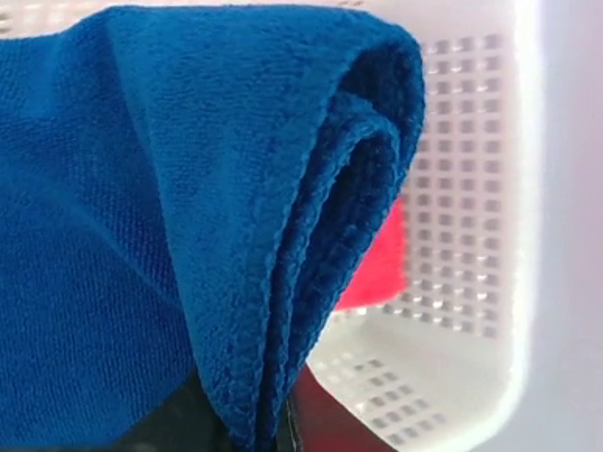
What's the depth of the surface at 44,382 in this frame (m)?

About 0.143 m.

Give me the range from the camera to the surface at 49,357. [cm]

About 14.4 cm.

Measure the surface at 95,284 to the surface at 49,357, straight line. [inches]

Roughly 0.8 in.

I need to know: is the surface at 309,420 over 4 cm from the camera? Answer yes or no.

yes

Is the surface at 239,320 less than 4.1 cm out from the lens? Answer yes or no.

no

